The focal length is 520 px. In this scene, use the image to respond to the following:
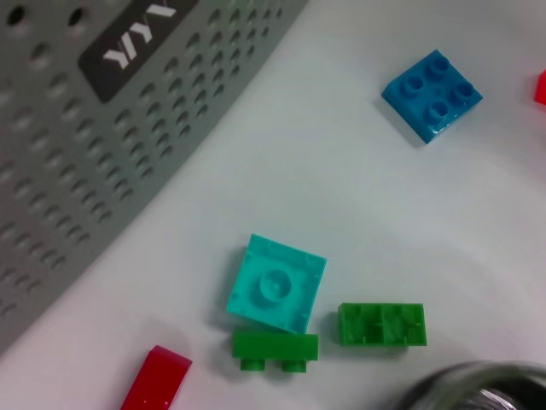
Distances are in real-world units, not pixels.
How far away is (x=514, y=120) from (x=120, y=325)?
197 millimetres

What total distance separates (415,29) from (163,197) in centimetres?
14.7

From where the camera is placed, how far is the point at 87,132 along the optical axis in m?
0.13

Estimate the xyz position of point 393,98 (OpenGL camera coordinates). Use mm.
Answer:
(57, 50, -237)

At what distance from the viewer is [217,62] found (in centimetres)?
17.7

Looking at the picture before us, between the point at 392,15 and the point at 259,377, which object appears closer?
the point at 259,377

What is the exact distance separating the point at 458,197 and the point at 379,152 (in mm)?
40

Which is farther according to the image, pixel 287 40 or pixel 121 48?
pixel 287 40

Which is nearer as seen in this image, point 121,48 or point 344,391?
point 121,48

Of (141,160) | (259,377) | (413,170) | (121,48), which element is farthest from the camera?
(413,170)

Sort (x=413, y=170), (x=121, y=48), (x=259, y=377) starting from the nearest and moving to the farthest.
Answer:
(x=121, y=48), (x=259, y=377), (x=413, y=170)

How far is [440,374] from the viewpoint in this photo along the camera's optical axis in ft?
0.68

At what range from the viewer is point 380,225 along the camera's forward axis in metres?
0.22

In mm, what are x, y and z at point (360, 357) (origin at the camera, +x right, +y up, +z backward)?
(37, -59, -207)

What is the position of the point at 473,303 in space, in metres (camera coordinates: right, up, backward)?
(0.085, -0.039, -0.217)

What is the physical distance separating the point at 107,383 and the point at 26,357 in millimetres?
32

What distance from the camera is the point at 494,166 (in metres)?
0.24

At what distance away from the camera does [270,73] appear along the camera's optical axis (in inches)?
9.54

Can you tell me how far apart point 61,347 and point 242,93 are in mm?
131

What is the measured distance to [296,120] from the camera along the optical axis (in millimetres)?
236

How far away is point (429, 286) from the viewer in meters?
0.22

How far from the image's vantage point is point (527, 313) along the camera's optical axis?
0.713 feet

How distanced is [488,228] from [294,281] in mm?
91
